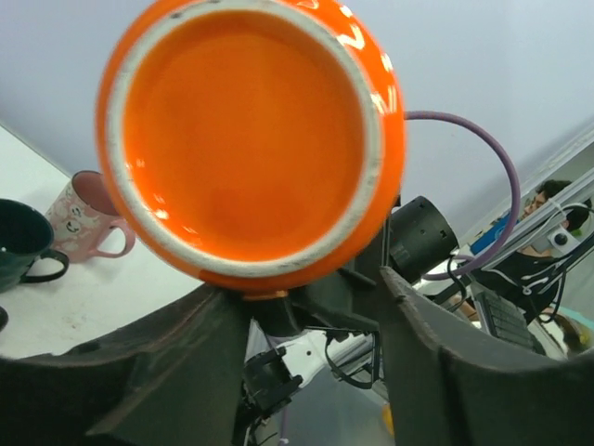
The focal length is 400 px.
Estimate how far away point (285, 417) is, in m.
0.720
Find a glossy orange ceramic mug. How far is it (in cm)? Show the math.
Pixel: (251, 138)
Opposite edges: (97, 145), (404, 145)
Size in pixels = 404 - 97 = 307 px
Physical size ≈ 7.9 cm
Distance from the camera = focal length * physical size / size in pixels = 400 * 7.9 / 307 = 10.3 cm
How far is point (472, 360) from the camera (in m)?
0.064
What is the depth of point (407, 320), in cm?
9.1
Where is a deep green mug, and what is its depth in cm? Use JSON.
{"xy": [6, 231], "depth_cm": 50.7}
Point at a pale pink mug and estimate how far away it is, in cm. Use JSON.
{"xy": [82, 214], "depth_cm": 55.0}
